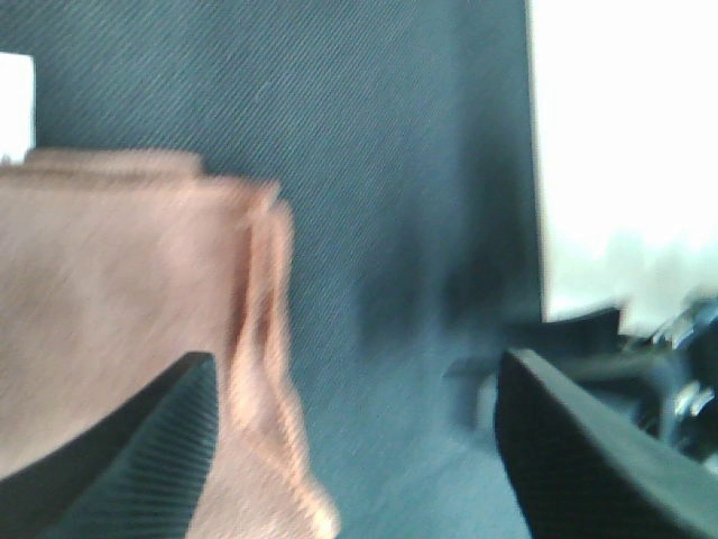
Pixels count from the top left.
Input: I'm checking: pixel <347, 509> further than 60cm from the camera? Yes or no?
Output: No.
Input: Next, the distance between pixel <430, 462> and pixel <177, 33>. Tell me briefly.
Output: Looks like 23.5cm.
Input: From the camera, how far is pixel <624, 474>? Tell me briefly.
Output: Somewhere near 7.3cm.
Input: Can you see whether pixel <430, 462> or pixel <325, 35> is farther from the camera? Answer in a sentence.
Output: I'd go with pixel <430, 462>.
Input: Work out how far pixel <449, 432> is from pixel <325, 35>. Answer in a sentence.
Output: They're about 21.4cm apart.
